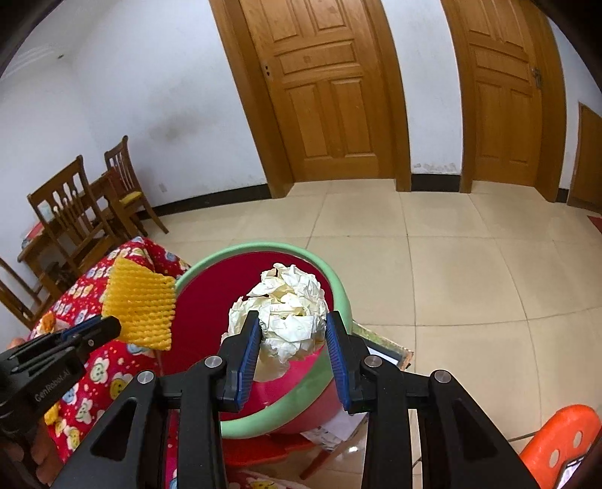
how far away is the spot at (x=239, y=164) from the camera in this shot Around 1571 millimeters.
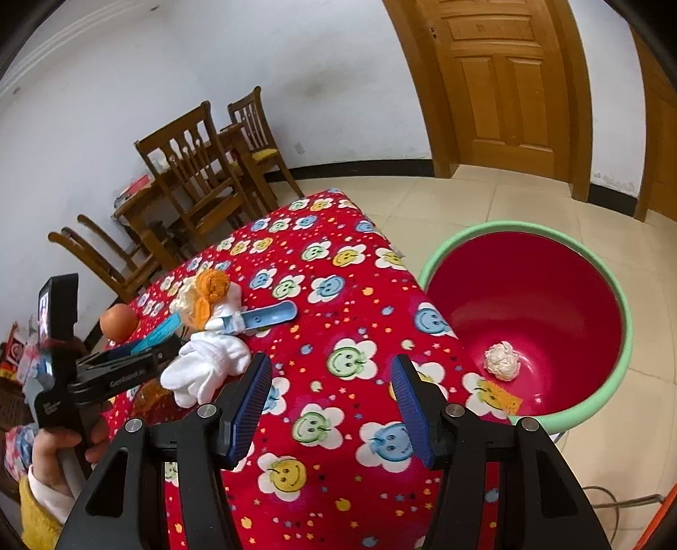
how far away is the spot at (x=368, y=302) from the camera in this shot Around 226 millimeters.
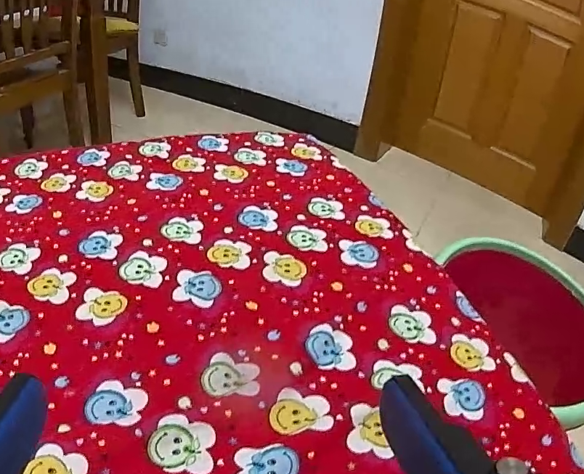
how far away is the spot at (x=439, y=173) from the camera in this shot Around 1885 millimeters.
